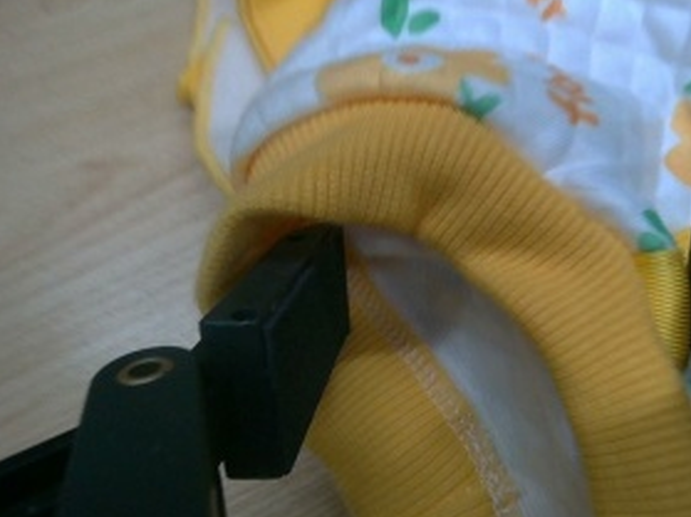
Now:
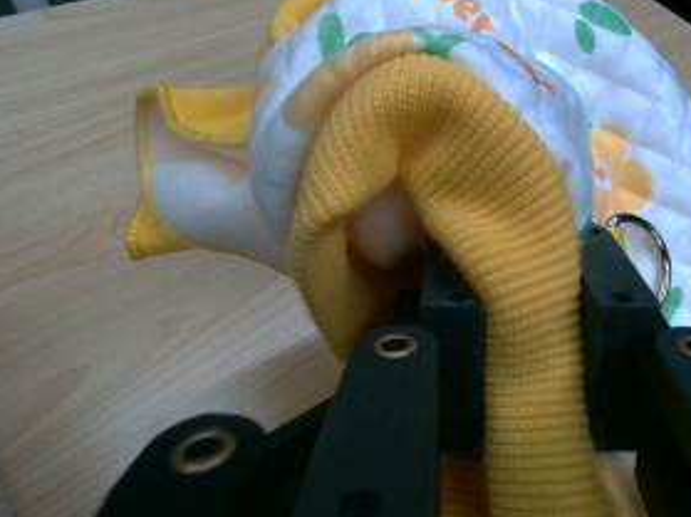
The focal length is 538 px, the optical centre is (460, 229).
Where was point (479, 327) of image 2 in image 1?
moved
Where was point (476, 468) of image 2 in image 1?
moved
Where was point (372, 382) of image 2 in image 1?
on the gripper
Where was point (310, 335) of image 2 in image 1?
hidden
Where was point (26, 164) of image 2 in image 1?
out of view
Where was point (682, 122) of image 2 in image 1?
moved
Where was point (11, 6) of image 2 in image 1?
out of view
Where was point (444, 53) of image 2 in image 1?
moved
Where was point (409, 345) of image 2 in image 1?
on the gripper
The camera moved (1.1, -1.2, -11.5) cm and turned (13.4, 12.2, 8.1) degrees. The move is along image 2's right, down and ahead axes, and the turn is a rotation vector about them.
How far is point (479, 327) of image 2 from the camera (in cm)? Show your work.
Same point in image 1: it moved, so can't triangulate
Estimated depth ≈ 7.8 cm
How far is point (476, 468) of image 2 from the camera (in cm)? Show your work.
Same point in image 1: it moved, so can't triangulate
Estimated depth ≈ 8.4 cm
